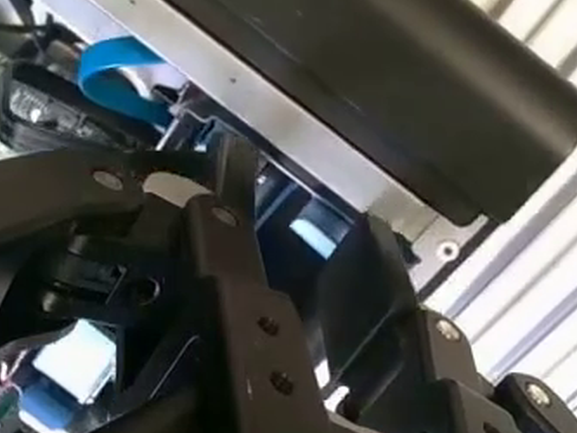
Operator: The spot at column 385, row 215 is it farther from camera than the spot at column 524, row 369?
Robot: no
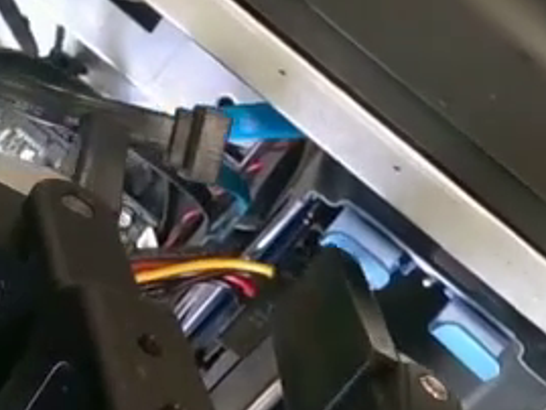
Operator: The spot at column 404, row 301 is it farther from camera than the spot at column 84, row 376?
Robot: yes
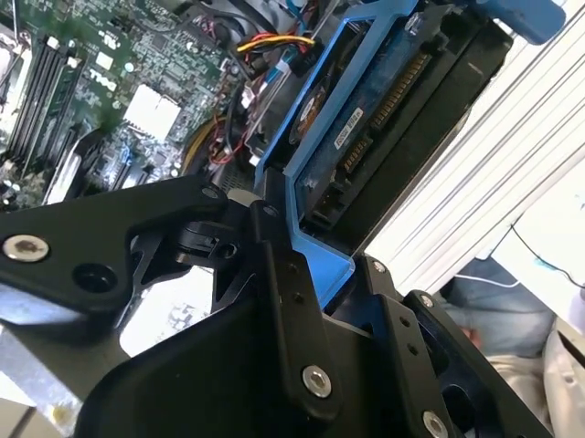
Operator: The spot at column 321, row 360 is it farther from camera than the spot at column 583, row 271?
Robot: no
